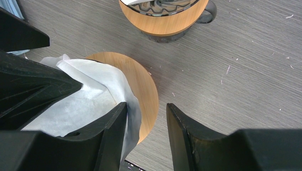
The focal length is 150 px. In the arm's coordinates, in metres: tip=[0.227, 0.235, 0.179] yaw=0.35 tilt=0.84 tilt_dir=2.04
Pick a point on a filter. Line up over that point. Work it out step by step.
Filter: pixel (89, 96)
Spot straight below the gripper: (149, 102)
Gap right in the image: about -0.055 m
Gap up in the image: about 0.009 m
Image right, in the arm's axes = (cos(yaw), sin(yaw)) = (cos(0.35), sin(0.35)) = (0.939, 0.343)
Image up, in the arm's axes = (-sin(yaw), cos(yaw)) = (-0.343, 0.939)
Move = gap right * image right + gap up * image up = -0.055 * (0.939, 0.343) + 0.009 * (-0.343, 0.939) = (-0.055, -0.010) m
New position = tip + move = (0.227, 0.235) + (-0.055, -0.010) = (0.172, 0.225) m
Length of the move = sqrt((-0.055)^2 + (-0.010)^2) = 0.056 m
Lined up before moving (within 0.02 m)? 0.056 >= 0.02, so no
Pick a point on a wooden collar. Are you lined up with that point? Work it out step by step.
Wooden collar: pixel (164, 21)
Spot straight below the gripper: (149, 102)
Gap right in the image: about 0.015 m
Gap up in the image: about 0.100 m
Image right, in the arm's axes = (cos(yaw), sin(yaw)) = (cos(0.35), sin(0.35)) = (0.939, 0.343)
Image up, in the arm's axes = (-sin(yaw), cos(yaw)) = (-0.343, 0.939)
Move = gap right * image right + gap up * image up = 0.015 * (0.939, 0.343) + 0.100 * (-0.343, 0.939) = (-0.020, 0.099) m
New position = tip + move = (0.227, 0.235) + (-0.020, 0.099) = (0.207, 0.334) m
Length of the move = sqrt((-0.020)^2 + 0.099^2) = 0.101 m
Lined up (within 0.02 m)? 0.101 >= 0.02, so no
